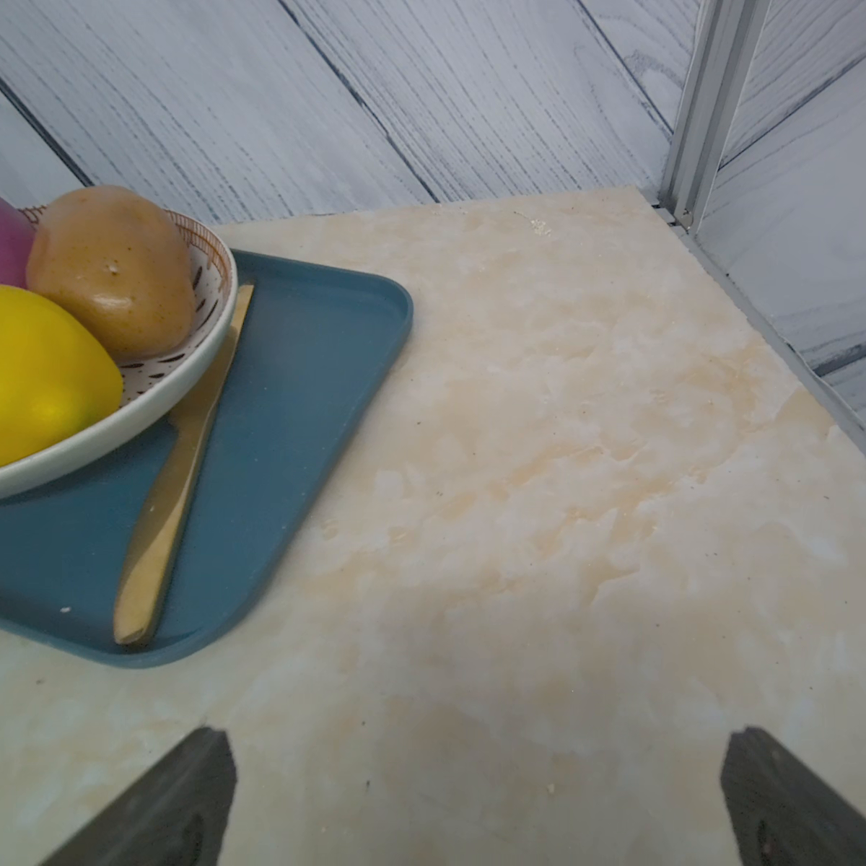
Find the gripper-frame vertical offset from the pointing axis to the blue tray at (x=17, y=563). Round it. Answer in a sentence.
Move 3 centimetres down.

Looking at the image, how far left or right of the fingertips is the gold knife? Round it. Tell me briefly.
Approximately 13 centimetres left.

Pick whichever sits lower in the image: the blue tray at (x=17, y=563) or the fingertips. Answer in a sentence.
The fingertips are lower in the image.

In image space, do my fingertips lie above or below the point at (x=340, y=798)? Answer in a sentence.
In the image, the fingertips are above the point at (x=340, y=798).

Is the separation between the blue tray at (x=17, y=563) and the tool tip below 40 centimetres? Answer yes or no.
Yes.

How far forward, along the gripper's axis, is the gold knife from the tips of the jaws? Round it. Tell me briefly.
Still 9 centimetres.

